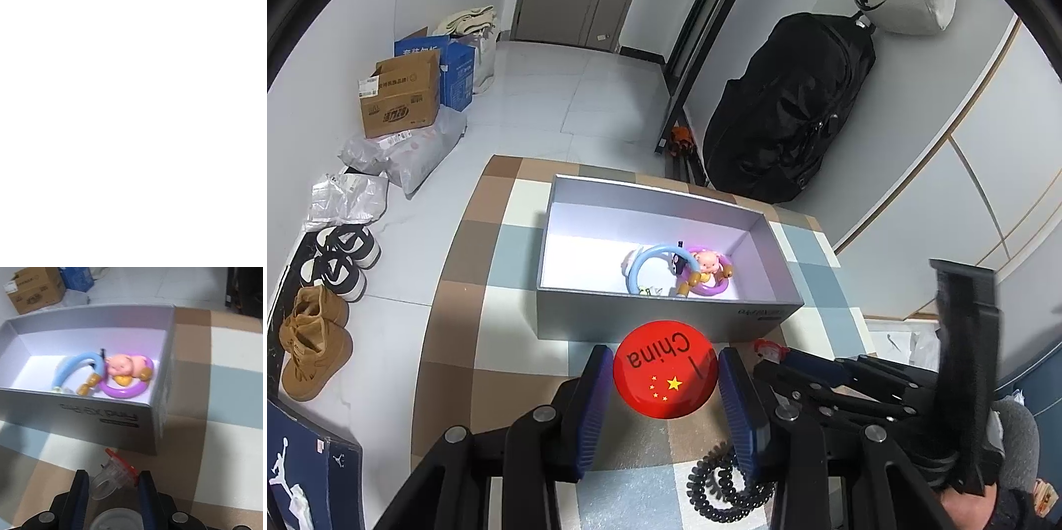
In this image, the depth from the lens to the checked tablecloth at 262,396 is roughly 0.158 m.
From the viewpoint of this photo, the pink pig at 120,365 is 0.176 m away.
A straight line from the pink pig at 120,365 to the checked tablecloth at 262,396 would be 0.126 m long.
